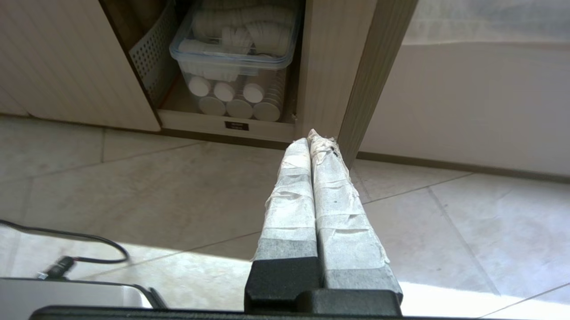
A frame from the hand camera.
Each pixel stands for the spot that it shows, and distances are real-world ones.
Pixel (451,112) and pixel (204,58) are 24.2 inches apart.
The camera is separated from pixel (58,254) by 27.6 inches.
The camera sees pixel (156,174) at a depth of 33.3 inches.
